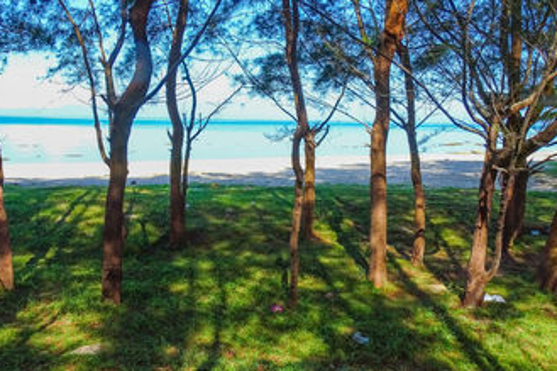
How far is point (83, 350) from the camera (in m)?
5.270
